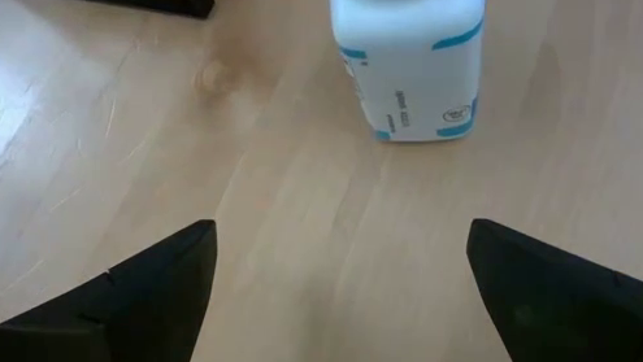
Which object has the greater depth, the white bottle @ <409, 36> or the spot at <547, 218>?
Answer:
the spot at <547, 218>
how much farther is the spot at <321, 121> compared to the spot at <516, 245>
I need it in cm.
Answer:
7.9 centimeters
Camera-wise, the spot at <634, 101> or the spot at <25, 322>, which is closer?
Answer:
the spot at <25, 322>
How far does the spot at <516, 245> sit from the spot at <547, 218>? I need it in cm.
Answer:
5.3 centimeters
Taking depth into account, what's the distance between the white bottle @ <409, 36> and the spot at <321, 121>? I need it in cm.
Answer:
7.4 centimeters
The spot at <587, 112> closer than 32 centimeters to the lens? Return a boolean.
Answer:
true
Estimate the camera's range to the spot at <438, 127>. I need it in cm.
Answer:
13.7 centimeters
